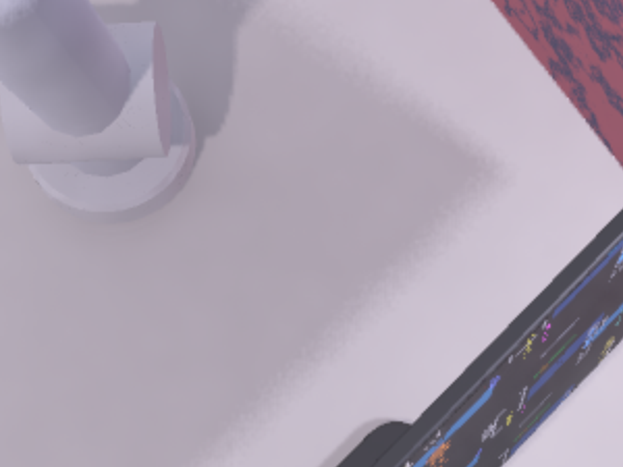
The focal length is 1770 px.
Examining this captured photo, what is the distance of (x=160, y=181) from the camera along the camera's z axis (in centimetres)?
122.9

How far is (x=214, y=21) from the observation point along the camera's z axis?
1299mm

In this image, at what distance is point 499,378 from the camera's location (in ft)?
2.428

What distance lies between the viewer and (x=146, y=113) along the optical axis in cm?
113.3
